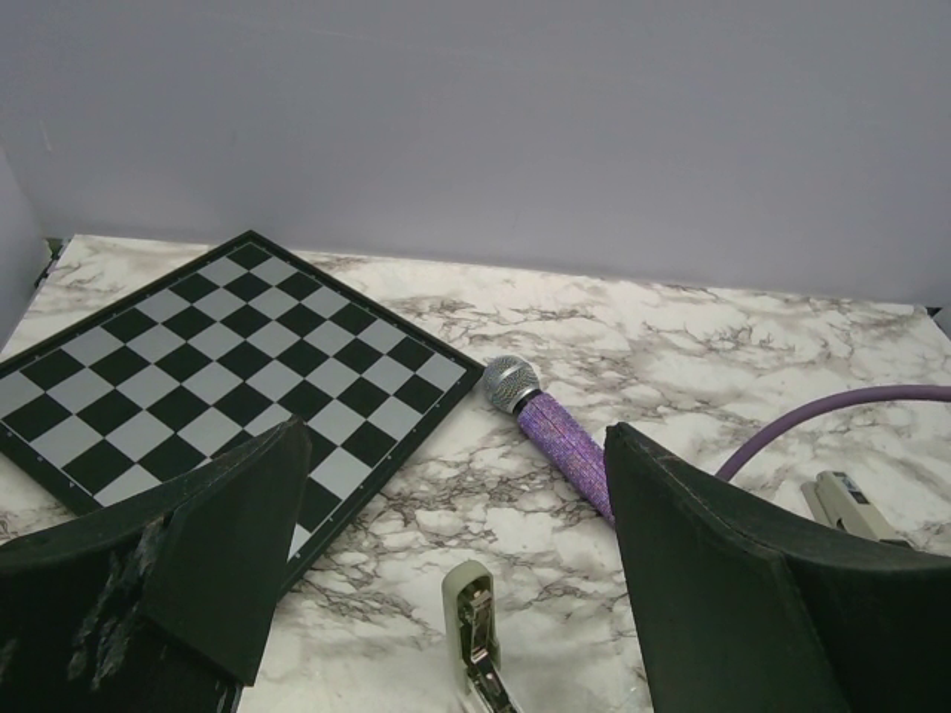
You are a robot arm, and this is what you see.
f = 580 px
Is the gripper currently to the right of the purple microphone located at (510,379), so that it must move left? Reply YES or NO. NO
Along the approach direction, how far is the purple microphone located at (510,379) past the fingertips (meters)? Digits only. 0.251
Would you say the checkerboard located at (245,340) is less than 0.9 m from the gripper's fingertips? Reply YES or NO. YES
